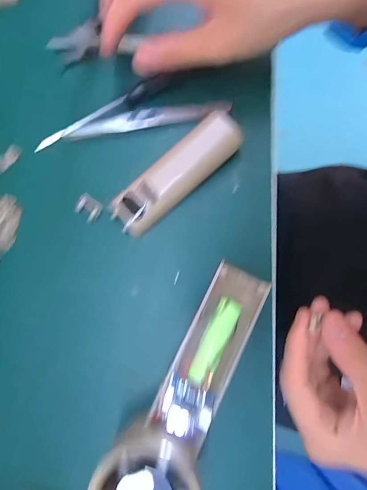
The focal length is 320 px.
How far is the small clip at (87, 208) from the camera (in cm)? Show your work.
Edges: (77, 201), (100, 215)
Real size ≈ 2.0 cm
Size in the image = √((100 − 77)² + (215 − 201)²) = 27 px
Depth = focal length × real size / size in the image = 320 × 2.0 / 27 = 23.7 cm
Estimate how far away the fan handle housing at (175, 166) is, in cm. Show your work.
Edges: (122, 222), (236, 121)
Real size ≈ 10.9 cm
Size in the image = √((236 − 122)² + (222 − 121)²) = 152 px
Depth = focal length × real size / size in the image = 320 × 10.9 / 152 = 22.9 cm
